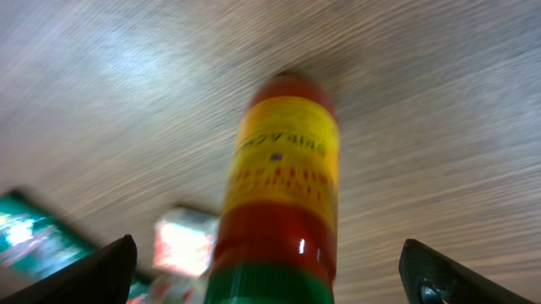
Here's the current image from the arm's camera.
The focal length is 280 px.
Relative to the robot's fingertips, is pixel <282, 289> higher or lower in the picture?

lower

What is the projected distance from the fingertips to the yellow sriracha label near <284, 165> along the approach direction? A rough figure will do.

4 cm

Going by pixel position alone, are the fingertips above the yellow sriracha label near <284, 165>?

no

